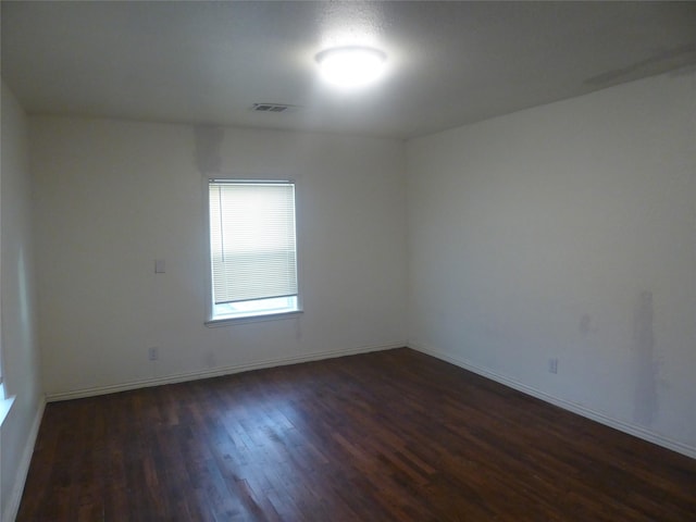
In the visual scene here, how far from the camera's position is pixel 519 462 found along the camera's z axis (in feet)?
9.87

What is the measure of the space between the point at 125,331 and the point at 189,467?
179cm

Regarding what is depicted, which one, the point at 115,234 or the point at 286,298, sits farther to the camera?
the point at 286,298

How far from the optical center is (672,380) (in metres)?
3.11

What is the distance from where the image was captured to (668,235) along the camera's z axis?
309 centimetres

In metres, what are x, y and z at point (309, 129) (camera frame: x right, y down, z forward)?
(-0.40, -1.34, 4.91)

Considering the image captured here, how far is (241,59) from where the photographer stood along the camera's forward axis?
265 centimetres

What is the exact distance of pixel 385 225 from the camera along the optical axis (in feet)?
18.2

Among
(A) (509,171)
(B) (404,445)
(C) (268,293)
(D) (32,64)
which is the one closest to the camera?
(D) (32,64)

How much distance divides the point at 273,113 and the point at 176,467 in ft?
9.23

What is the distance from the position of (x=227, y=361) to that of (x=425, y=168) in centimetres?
294

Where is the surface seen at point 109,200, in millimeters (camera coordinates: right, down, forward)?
(-2107, -533, 4223)

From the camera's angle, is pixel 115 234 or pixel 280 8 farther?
pixel 115 234

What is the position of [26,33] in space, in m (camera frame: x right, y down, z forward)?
(-1.48, -1.05, 2.21)

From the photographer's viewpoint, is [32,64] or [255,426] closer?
[32,64]

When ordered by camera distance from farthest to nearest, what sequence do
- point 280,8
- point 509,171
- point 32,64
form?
point 509,171 → point 32,64 → point 280,8

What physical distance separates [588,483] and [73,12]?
3532mm

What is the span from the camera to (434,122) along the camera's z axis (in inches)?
177

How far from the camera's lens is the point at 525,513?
2494 millimetres

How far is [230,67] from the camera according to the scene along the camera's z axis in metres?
2.80

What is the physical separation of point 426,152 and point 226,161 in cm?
214

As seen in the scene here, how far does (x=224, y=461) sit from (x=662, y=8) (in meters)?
3.39

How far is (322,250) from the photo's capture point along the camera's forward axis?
17.0ft
